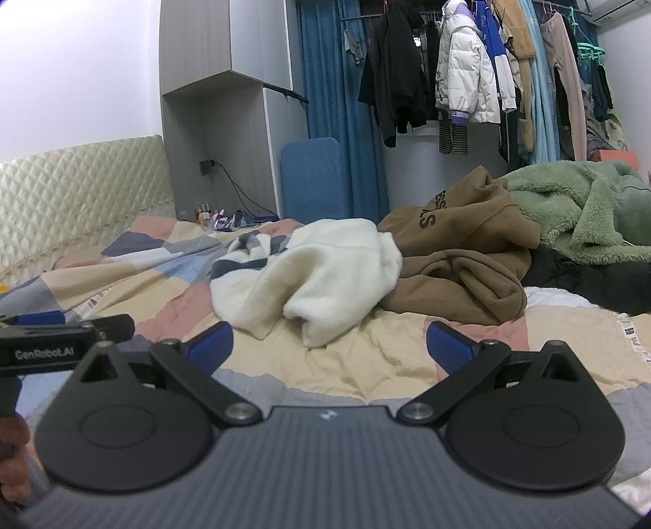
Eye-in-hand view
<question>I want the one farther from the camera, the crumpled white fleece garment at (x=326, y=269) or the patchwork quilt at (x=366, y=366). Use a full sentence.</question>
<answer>Checking the crumpled white fleece garment at (x=326, y=269) against the patchwork quilt at (x=366, y=366), the farther from the camera turns out to be the crumpled white fleece garment.</answer>
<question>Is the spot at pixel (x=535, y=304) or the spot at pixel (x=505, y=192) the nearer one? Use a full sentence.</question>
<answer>Comparing the spot at pixel (x=535, y=304) and the spot at pixel (x=505, y=192), the smaller distance from the camera belongs to the spot at pixel (x=535, y=304).</answer>
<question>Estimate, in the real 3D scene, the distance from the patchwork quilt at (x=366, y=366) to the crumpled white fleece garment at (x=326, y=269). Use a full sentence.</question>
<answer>As the crow flies, the patchwork quilt at (x=366, y=366) to the crumpled white fleece garment at (x=326, y=269) is 17.1 cm.</answer>
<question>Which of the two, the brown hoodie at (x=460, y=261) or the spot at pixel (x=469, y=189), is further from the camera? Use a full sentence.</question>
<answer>Between the brown hoodie at (x=460, y=261) and the spot at pixel (x=469, y=189), the greater distance from the camera belongs to the spot at pixel (x=469, y=189).</answer>
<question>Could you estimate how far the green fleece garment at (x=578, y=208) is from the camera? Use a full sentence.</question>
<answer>The distance between the camera and the green fleece garment at (x=578, y=208) comes out to 55.5 cm.</answer>
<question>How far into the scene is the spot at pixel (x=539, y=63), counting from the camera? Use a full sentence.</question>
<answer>The distance from the camera to the spot at pixel (x=539, y=63) is 117.0 cm.</answer>
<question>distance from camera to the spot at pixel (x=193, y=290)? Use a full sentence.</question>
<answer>The camera sees the spot at pixel (x=193, y=290) at a depth of 71.8 cm.</answer>
